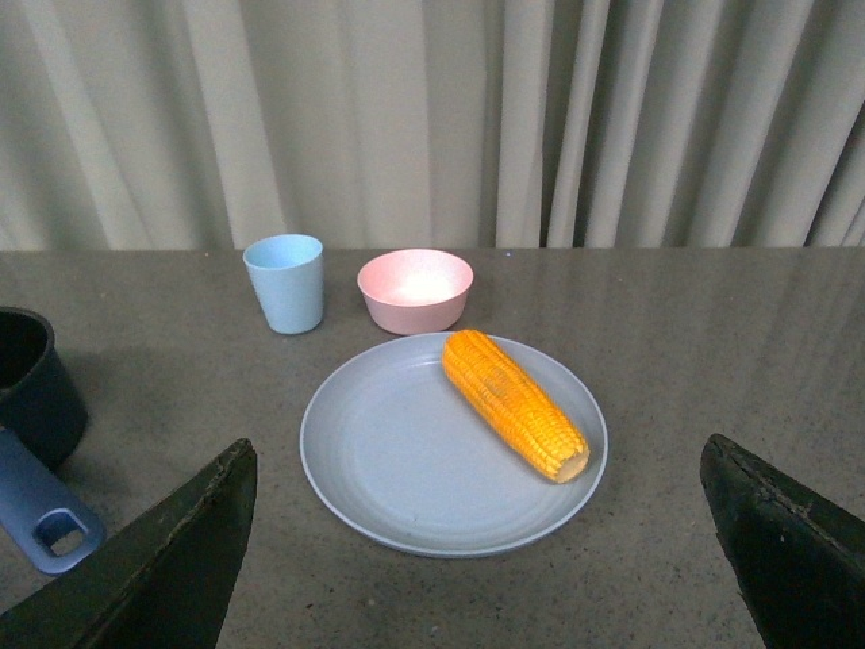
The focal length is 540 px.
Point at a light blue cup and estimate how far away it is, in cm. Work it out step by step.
Position in the image: (284, 298)
Endpoints: (283, 235), (283, 333)
Span in the image = 333 - 235 = 98 px
True span ≈ 10.4 cm
Distance = focal length × true span / span in the image = 540 × 10.4 / 98 = 57.3 cm
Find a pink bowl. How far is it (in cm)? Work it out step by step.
Position in the image: (415, 290)
Endpoints: (365, 297), (471, 284)
Span in the image = √((471 - 365)² + (297 - 284)²) = 107 px
True span ≈ 11.2 cm
Distance = focal length × true span / span in the image = 540 × 11.2 / 107 = 56.5 cm
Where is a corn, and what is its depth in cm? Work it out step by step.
Position in the image: (496, 386)
Endpoints: (493, 426), (536, 383)
Span in the image = √((536 - 493)² + (426 - 383)²) = 61 px
True span ≈ 4.5 cm
Distance = focal length × true span / span in the image = 540 × 4.5 / 61 = 39.8 cm
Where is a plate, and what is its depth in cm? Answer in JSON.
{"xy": [403, 460], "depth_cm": 40.5}
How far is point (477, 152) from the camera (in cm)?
67.1
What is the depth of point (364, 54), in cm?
58.4
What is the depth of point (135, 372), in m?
0.51
